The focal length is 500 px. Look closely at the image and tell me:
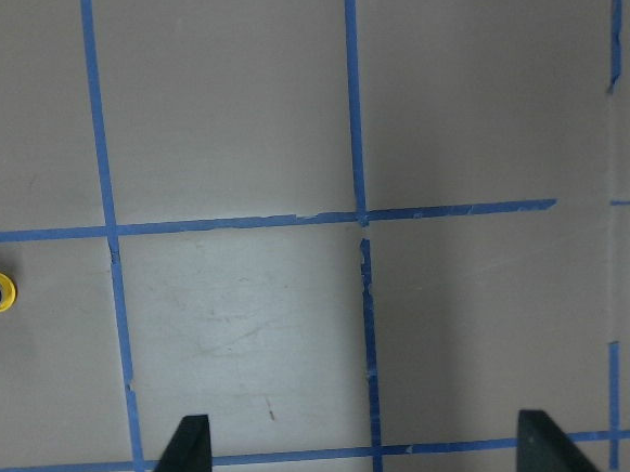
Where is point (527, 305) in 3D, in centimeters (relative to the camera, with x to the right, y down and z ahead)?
(20.7, 6.8, 48.7)

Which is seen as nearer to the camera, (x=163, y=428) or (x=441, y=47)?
(x=441, y=47)

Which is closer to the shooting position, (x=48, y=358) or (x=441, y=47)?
(x=441, y=47)

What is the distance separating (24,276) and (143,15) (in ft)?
0.889

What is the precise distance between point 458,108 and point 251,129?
7.59 inches

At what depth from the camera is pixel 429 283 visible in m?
0.485

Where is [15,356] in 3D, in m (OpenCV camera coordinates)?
(-0.295, 0.119, 0.496)

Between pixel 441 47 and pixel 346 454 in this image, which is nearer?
pixel 441 47

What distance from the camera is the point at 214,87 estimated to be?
46.5cm

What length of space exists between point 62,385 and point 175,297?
0.147 metres

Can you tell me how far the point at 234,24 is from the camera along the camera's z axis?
458 millimetres

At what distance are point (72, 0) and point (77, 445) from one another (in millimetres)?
428

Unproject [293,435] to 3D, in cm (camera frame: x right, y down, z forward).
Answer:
(-2.2, 20.1, 50.4)

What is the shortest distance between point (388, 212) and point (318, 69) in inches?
5.80

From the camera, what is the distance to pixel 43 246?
0.483 m

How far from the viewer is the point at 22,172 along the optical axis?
0.475 metres

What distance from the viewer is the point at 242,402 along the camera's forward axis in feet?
1.640

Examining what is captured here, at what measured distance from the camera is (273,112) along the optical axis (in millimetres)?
467

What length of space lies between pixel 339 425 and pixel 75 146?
37.1 cm

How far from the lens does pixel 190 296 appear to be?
19.20 inches

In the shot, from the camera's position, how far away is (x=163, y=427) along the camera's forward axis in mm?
504
